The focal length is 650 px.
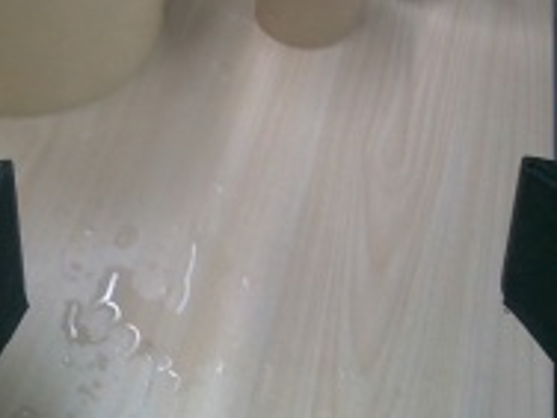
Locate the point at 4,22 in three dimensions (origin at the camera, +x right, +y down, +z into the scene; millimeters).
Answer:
(-106, -72, 234)

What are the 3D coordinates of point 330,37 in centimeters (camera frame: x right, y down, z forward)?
(2.6, -8.8, 32.7)

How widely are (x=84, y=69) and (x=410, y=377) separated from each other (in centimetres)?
18.4

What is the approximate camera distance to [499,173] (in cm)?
31.0

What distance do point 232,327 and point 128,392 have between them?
0.150 ft

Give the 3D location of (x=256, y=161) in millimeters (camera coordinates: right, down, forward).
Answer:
(-11, -22, 293)

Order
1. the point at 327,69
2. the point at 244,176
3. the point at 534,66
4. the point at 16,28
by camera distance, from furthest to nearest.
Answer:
the point at 534,66 > the point at 327,69 > the point at 244,176 > the point at 16,28

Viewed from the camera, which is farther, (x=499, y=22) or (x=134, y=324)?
(x=499, y=22)

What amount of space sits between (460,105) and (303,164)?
91 millimetres

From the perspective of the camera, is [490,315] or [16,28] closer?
[16,28]

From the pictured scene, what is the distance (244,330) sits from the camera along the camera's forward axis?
0.831ft

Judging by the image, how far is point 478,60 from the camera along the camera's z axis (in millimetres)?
346

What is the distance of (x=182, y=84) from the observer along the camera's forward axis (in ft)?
1.014

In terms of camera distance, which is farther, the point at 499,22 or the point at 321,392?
the point at 499,22

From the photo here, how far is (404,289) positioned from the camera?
273 millimetres

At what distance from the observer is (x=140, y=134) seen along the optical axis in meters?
0.290

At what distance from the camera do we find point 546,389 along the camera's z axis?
0.261m

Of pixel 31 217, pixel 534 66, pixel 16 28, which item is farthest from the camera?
pixel 534 66

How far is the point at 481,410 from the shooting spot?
0.253 m

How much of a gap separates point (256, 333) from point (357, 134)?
0.110 metres

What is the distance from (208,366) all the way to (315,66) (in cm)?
16.2

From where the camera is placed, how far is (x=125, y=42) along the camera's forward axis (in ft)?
0.925

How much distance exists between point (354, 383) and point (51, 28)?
0.593 feet
